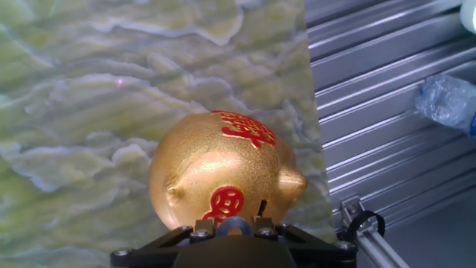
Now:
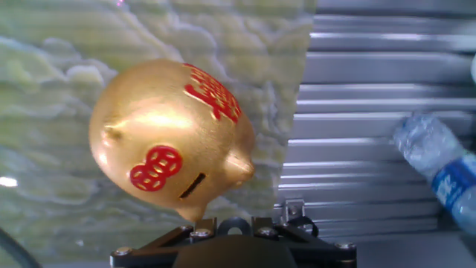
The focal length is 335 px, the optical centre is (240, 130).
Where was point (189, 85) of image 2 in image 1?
[224, 128]
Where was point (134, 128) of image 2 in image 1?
[192, 182]
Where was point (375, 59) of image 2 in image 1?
[372, 45]
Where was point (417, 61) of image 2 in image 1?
[410, 33]
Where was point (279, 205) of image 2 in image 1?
[337, 209]
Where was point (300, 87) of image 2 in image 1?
[316, 94]
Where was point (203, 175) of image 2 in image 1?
[264, 201]
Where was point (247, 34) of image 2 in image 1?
[253, 67]
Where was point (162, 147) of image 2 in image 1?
[222, 189]
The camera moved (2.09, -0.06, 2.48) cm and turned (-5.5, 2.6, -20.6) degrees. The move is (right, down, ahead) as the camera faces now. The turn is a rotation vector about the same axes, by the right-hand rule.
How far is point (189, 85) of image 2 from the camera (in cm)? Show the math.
In image 1: (224, 128)
Lens distortion: small
Corrected for the turn = (224, 128) rotated by (5.5, -2.6, 20.6) degrees = (216, 88)
Disparity in x = 216 − 189 = 27 px
Pixels from centre = 216 − 240 = -24 px
Depth = (focal length × move right − pixels from centre × move ahead) ÷ disparity = (335 × 2.09 − (-24) × 2.48) ÷ 27 = (700.15 − (-59.52)) ÷ 27 = 759.67 ÷ 27 = 28.1 cm
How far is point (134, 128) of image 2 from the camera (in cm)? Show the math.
In image 1: (192, 182)
Lens distortion: small
Corrected for the turn = (192, 182) rotated by (5.5, -2.6, 20.6) degrees = (168, 128)
Disparity in x = 168 − 134 = 34 px
Pixels from centre = 168 − 240 = -72 px
Depth = (focal length × move right − pixels from centre × move ahead) ÷ disparity = (335 × 2.09 − (-72) × 2.48) ÷ 34 = (700.15 − (-178.56)) ÷ 34 = 878.71 ÷ 34 = 25.8 cm
